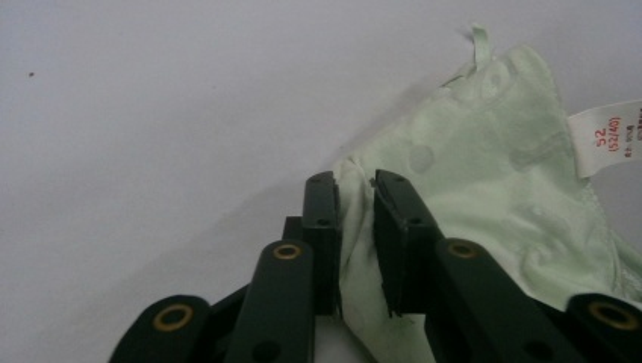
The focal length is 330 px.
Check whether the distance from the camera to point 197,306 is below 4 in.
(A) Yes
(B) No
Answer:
A
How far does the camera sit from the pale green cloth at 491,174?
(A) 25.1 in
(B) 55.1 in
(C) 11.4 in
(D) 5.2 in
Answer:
D
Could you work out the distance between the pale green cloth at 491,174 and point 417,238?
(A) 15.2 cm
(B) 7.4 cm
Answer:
B
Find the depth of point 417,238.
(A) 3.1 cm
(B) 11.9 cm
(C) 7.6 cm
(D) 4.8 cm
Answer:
C
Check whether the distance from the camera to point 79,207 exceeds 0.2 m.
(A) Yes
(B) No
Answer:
B
